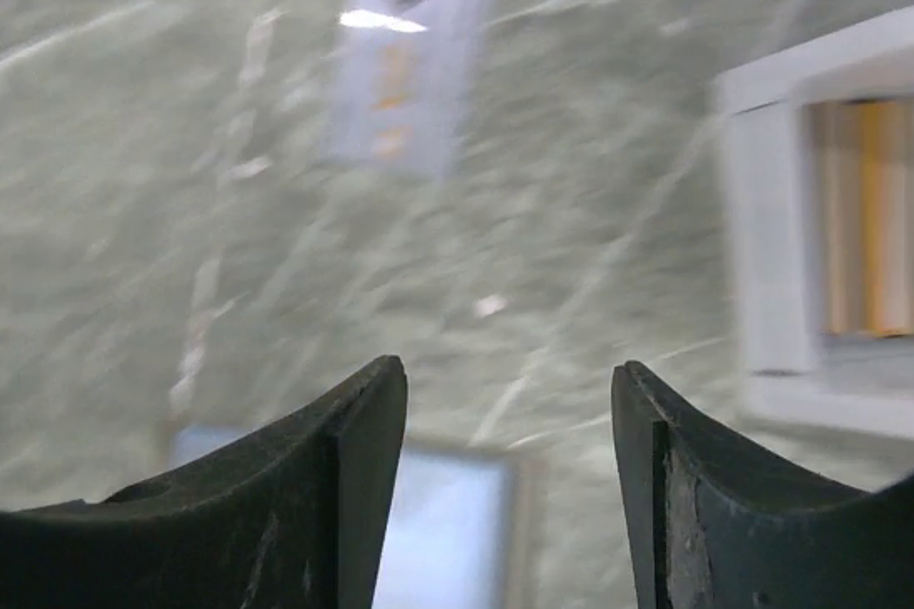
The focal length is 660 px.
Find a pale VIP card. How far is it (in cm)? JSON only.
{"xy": [414, 17], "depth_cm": 26.2}
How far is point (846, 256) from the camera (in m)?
0.24
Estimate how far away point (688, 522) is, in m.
0.08
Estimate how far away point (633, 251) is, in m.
0.26
